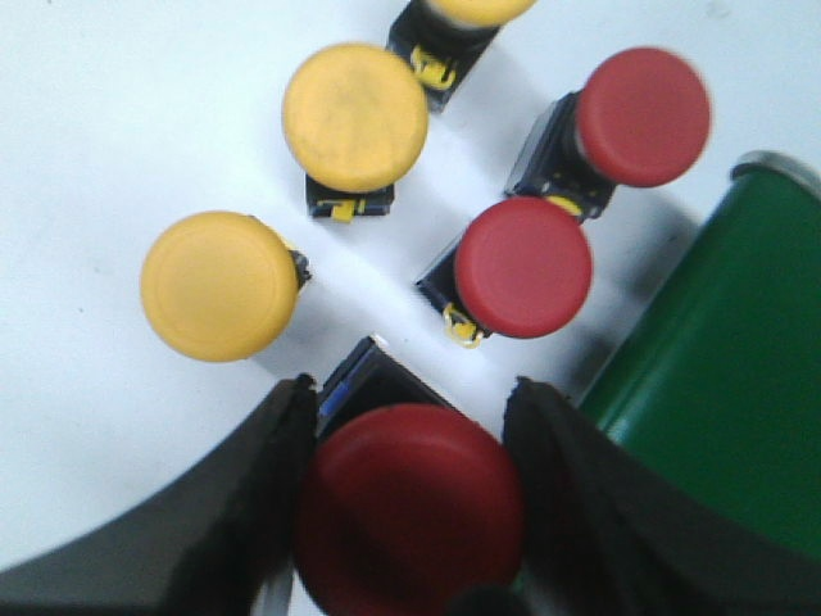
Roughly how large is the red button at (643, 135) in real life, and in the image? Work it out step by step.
Actual size ≈ 3.8 cm
Edges: (643, 48), (643, 186)
Apparent size = 186 - 48 = 138 px
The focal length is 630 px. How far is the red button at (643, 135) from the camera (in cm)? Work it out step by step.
Distance = focal length × actual size / apparent size = 630 × 3.8 / 138 = 17.3 cm
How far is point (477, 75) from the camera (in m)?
0.246
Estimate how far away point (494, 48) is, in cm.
24.8
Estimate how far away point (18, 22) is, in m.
0.224
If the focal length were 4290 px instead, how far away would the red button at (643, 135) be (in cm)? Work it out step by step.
Distance = focal length × actual size / apparent size = 4290 × 3.8 / 138 = 118.1 cm
